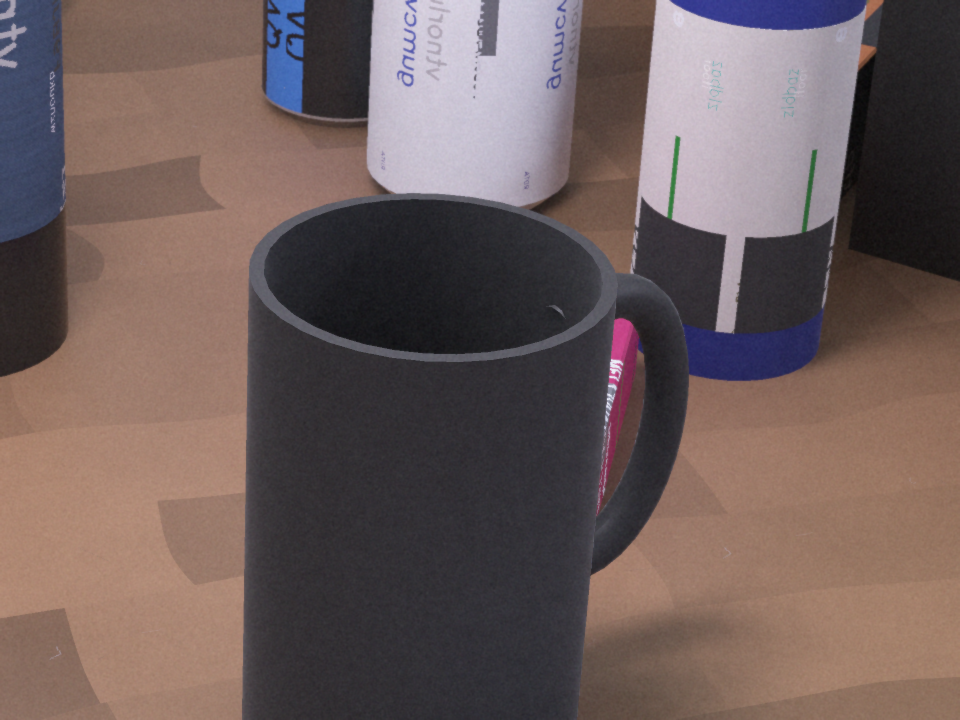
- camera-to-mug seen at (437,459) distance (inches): 19.2
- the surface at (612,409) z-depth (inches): 25.1
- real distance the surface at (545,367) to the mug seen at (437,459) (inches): 1.1
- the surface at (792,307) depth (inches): 27.5
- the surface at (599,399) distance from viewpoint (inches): 19.9
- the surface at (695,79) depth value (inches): 26.3
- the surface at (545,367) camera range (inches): 19.1
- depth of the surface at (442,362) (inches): 18.8
